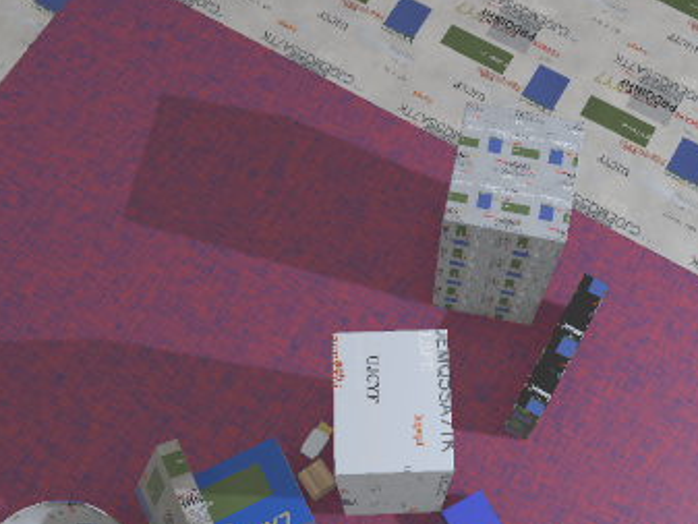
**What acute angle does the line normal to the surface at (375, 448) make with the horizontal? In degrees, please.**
90 degrees

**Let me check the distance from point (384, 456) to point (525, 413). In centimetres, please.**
20.7 cm

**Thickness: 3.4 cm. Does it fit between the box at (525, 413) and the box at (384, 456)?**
yes

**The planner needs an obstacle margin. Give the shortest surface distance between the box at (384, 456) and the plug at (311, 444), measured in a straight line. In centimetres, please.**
1.1 cm

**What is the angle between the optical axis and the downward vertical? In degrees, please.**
20 degrees

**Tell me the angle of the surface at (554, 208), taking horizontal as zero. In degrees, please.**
0 degrees

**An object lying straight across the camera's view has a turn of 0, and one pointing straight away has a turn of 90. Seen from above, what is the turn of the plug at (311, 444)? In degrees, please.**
55 degrees

